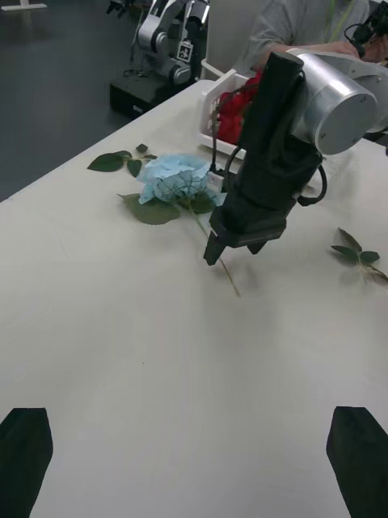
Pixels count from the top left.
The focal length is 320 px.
Q: How wide is the blue flower at column 170, row 176 from the gripper's point of view?
A: 80 mm wide.
Q: Compute the norm of the vector from the blue flower at column 170, row 176 to the stem at column 228, row 273.
A: My estimate is 190 mm.
Q: How long is it, the blue flower at column 170, row 176?
A: My estimate is 120 mm.
